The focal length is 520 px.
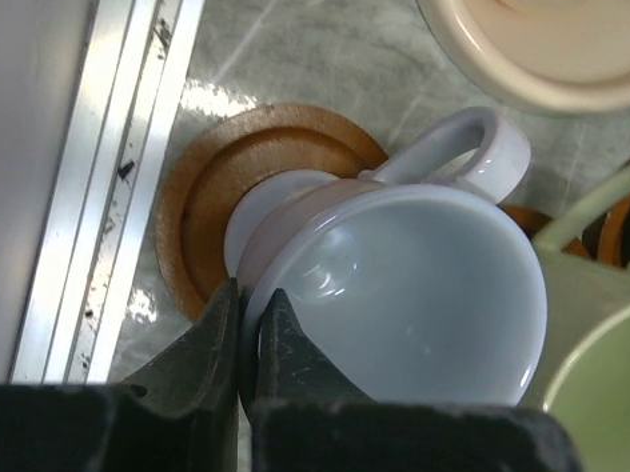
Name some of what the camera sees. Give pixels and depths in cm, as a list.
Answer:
- light blue mug (402, 288): 17.9 cm
- aluminium rail (116, 142): 21.6 cm

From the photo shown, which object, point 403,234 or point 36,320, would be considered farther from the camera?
point 36,320

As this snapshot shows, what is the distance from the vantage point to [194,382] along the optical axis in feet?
0.27

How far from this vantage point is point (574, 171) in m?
0.26

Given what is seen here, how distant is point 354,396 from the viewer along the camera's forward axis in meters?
0.08

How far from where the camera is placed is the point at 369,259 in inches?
7.15

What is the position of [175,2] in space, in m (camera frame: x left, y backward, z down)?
(0.057, -0.210, -0.096)

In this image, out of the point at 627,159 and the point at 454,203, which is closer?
the point at 454,203

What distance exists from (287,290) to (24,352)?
0.13 m

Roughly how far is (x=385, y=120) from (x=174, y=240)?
0.11 m

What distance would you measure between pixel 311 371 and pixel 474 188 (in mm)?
75

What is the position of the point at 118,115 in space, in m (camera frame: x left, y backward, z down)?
(0.083, -0.214, -0.051)

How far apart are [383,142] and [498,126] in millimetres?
97

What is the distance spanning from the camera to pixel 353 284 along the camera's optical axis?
18.6 cm

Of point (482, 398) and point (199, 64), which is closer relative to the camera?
point (482, 398)

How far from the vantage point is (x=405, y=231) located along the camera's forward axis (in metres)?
0.17

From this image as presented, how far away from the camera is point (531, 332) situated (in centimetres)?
14.7

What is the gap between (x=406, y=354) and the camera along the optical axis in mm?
174
